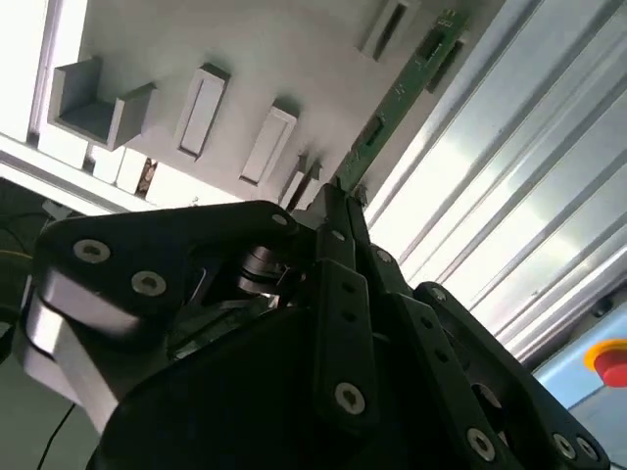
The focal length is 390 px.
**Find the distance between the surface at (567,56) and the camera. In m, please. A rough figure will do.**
It's 0.23 m away.

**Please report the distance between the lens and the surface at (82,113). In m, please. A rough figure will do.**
Roughly 0.23 m from the viewpoint.

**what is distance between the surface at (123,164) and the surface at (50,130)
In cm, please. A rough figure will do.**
Straight line: 5 cm.

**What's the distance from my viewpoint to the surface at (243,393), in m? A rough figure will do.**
Roughly 0.07 m.

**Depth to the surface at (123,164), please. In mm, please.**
Estimated at 278 mm.

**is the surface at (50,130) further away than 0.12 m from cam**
yes

